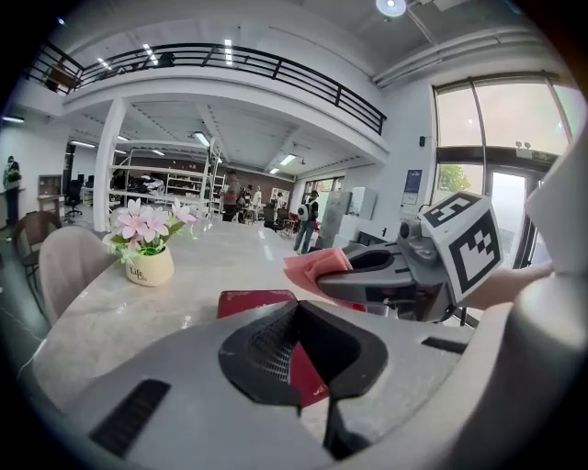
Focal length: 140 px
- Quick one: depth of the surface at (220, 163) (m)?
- It's roughly 4.785 metres from the lens.
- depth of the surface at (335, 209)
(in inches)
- Roughly 133.3 inches.
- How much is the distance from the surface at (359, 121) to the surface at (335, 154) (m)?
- ~1.325 metres
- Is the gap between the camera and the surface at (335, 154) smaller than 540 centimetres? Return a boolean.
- true
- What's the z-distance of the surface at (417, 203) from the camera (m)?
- 1.940 metres or so.
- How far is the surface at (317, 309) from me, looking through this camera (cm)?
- Roughly 9.2 centimetres.
